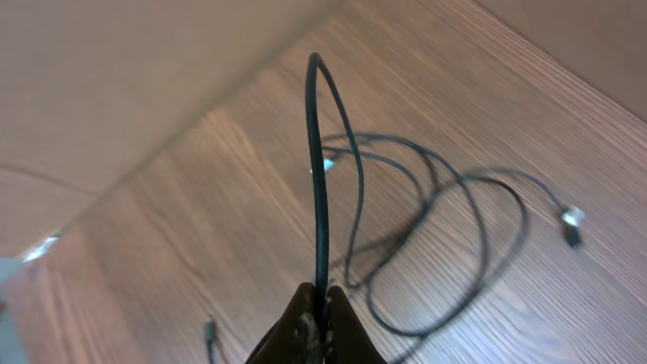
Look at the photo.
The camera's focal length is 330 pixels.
> Estimate the camera's range to the spot at (155, 71). Give it in inches.
Relative to the camera, the spot at (155, 71) sits at a depth of 16.0 in.
> Quick one: depth of the spot at (138, 157) in inches?
Looking through the camera, the spot at (138, 157) is about 19.3 in away.
> Compute the depth of the spot at (405, 273) in camera coordinates. Give it in inches.
The photo places the spot at (405, 273) at a depth of 15.6 in.
